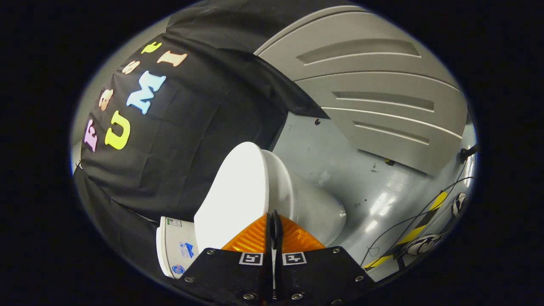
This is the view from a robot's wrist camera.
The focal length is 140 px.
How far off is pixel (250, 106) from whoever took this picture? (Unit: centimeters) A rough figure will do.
104 centimeters
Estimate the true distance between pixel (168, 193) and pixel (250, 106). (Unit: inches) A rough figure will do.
42 inches
